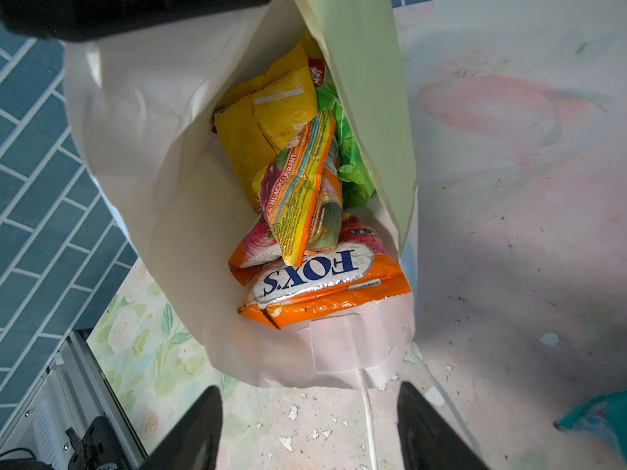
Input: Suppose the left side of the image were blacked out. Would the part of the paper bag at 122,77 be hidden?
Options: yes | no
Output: yes
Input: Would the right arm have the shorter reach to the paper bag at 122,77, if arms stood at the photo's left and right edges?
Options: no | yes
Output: no
